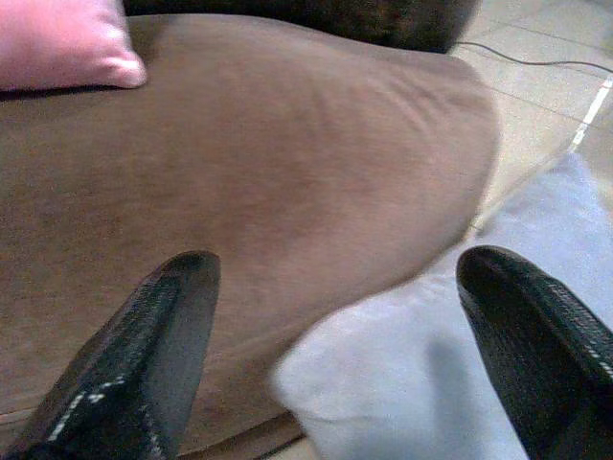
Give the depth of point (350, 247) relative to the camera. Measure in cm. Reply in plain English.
Around 22.1 cm.
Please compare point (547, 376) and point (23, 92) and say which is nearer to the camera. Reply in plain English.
The closer one is point (547, 376).
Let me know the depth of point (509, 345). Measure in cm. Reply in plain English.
7.9 cm.
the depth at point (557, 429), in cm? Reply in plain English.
It's 6.5 cm away.
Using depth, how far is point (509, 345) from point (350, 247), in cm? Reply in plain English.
Close to 14.4 cm.
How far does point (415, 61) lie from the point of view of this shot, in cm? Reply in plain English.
Depth: 38.1 cm.
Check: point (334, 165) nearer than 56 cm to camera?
Yep
